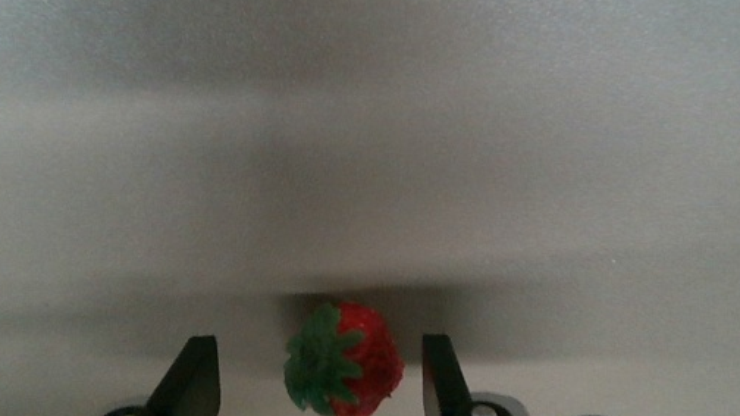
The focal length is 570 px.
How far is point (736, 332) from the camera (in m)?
0.165
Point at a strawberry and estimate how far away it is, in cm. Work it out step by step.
Pixel: (342, 366)
Edges: (308, 406), (380, 318)
Apparent size = √((380 − 308)² + (406 − 318)²) = 114 px
Real size ≈ 3.1 cm
Depth = focal length × real size ÷ apparent size = 570 × 3.1 ÷ 114 = 15.5 cm
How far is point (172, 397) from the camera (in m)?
0.125
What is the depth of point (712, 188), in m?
0.152
